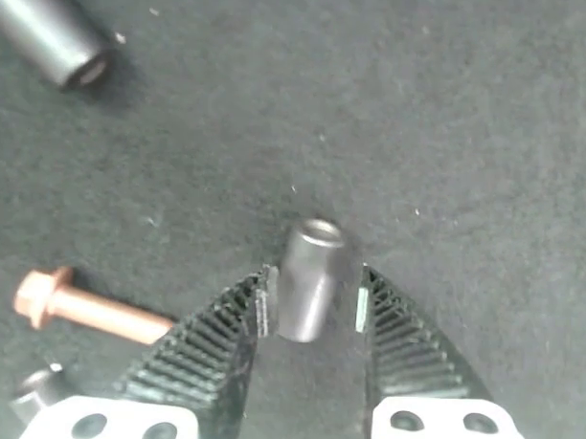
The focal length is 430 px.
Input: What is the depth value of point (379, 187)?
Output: approximately 5.2 inches
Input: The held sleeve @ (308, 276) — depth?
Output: approximately 5.1 inches
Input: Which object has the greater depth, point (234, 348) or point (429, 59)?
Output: point (429, 59)
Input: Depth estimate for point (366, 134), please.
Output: approximately 5.0 inches
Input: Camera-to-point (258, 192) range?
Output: approximately 5.4 inches
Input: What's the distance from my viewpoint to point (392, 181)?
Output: approximately 5.2 inches
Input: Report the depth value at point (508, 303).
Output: approximately 5.6 inches
